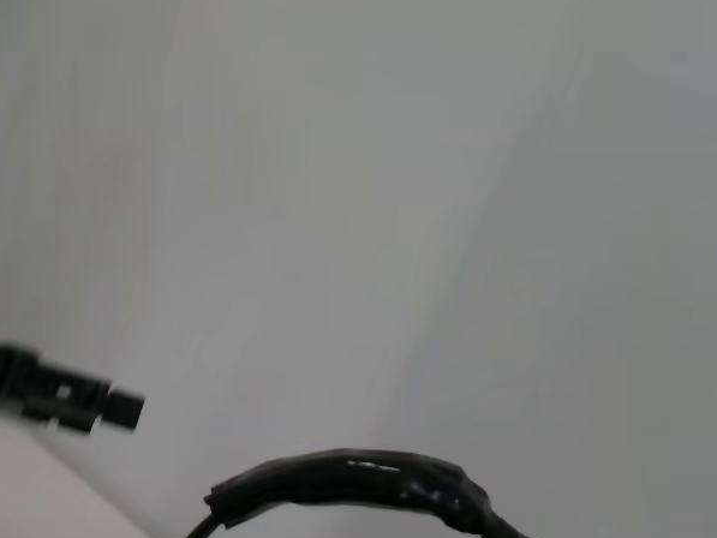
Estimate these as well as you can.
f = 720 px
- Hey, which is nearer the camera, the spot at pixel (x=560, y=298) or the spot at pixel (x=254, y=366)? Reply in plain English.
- The spot at pixel (x=560, y=298) is closest.
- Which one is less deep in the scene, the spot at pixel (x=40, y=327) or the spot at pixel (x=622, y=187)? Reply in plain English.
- The nearer one is the spot at pixel (x=622, y=187).
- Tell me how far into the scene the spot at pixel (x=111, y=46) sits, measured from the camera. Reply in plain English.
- Maybe 0.786 m.
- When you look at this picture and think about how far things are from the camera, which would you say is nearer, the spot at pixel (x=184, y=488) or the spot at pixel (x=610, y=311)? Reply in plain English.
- The spot at pixel (x=610, y=311) is nearer.
